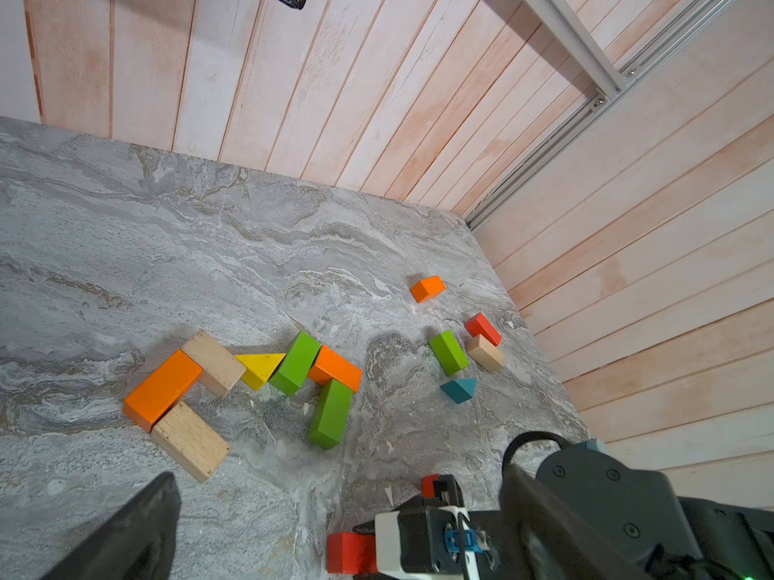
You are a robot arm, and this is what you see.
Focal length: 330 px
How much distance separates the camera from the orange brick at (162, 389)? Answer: Around 27.6 cm
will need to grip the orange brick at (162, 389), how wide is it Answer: Around 3.1 cm
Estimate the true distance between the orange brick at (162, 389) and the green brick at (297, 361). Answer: Around 13.0 cm
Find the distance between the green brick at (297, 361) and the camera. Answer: Around 35.4 cm
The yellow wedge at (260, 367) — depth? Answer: Around 33.1 cm
